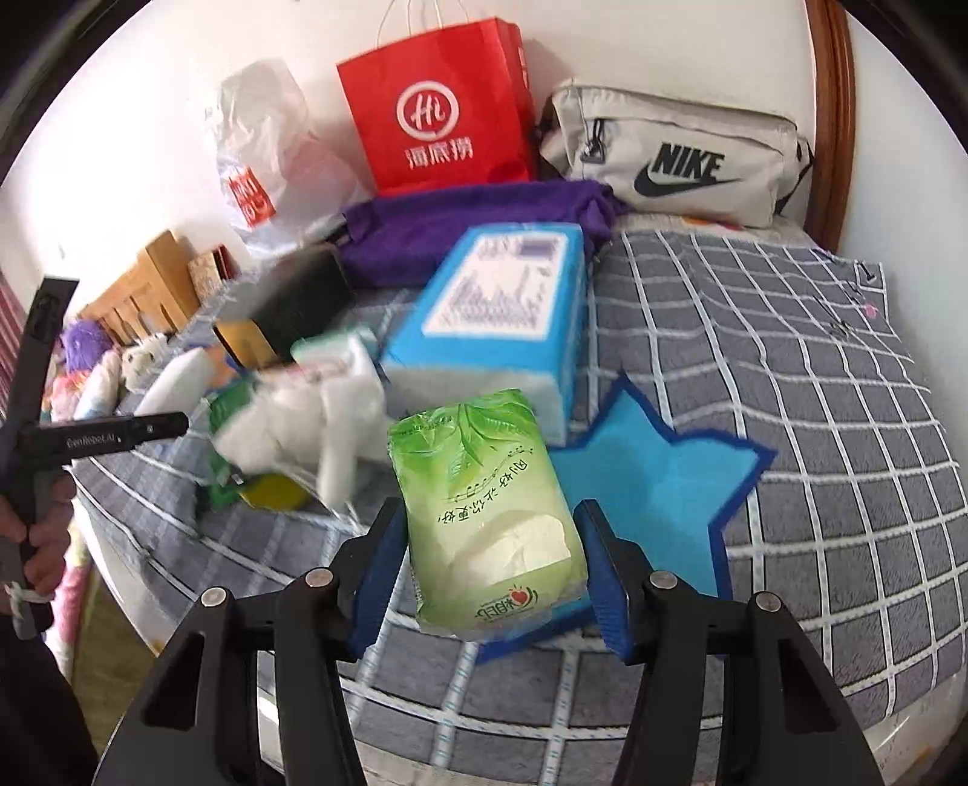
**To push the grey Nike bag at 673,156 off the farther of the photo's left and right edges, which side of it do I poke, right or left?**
Right

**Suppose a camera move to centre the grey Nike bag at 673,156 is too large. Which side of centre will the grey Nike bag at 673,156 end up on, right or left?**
Left

